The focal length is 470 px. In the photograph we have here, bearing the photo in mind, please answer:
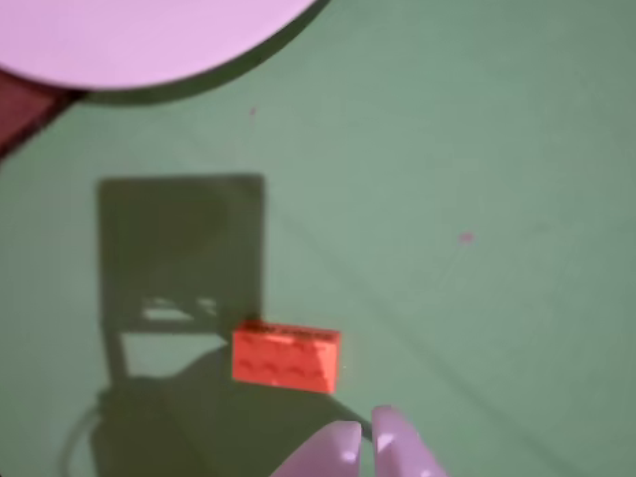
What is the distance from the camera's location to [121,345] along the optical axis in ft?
0.581

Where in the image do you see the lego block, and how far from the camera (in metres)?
[286, 354], 0.153 metres

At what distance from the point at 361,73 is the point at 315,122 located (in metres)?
0.021

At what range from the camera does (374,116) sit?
15.3 centimetres

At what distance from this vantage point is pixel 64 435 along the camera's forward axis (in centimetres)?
18.4

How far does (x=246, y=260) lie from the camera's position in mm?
165

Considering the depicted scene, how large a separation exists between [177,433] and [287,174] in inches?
4.14

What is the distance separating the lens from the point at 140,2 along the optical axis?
154 millimetres

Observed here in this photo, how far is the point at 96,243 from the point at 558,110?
6.39 inches

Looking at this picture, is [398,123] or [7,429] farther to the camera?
[7,429]

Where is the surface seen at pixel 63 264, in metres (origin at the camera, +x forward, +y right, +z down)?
(0.180, -0.097, 0.010)

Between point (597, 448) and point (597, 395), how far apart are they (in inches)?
0.67

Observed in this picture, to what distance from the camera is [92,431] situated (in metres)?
0.182

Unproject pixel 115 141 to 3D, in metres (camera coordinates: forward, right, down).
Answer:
(0.172, -0.073, -0.035)

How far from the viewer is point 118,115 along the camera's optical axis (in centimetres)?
17.1

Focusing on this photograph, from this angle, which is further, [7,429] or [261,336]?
[7,429]

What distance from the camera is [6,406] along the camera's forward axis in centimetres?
19.0
